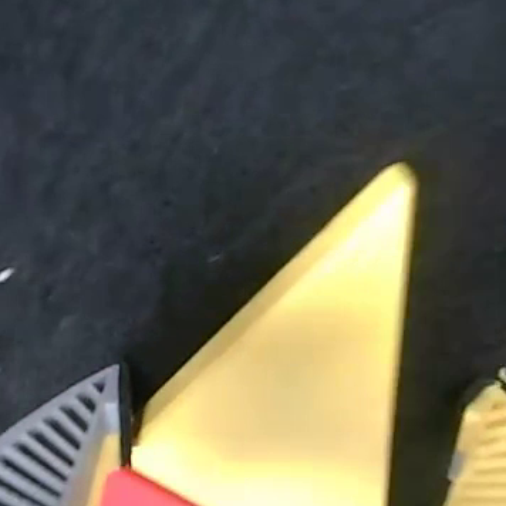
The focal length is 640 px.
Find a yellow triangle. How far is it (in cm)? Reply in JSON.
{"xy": [269, 431], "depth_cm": 11.4}
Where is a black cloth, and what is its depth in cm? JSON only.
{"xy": [130, 131], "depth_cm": 9.3}
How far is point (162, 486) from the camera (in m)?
0.125
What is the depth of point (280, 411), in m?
0.111
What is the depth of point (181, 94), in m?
0.090
